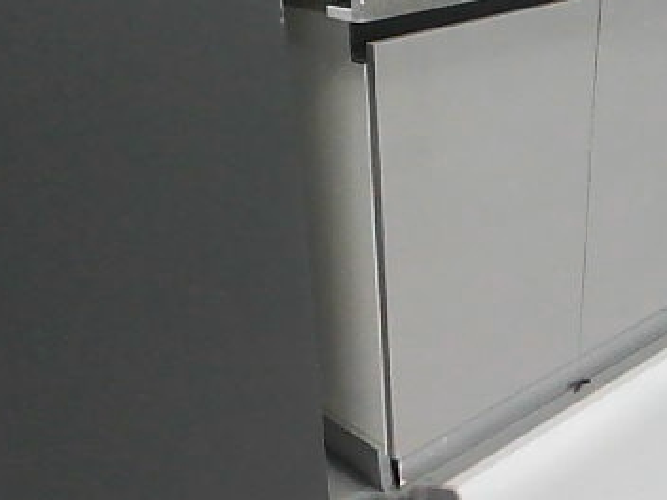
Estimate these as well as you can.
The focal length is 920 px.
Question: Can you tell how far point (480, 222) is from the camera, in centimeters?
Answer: Approx. 140.3 cm.

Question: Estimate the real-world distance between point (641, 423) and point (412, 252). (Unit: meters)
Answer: Approx. 0.546 m.

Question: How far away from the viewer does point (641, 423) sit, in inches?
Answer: Approx. 60.6 in.

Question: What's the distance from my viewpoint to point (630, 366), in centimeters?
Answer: Approx. 170.2 cm.

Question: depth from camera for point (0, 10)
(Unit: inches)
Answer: Approx. 35.1 in.

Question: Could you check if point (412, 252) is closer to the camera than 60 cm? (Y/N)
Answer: N.

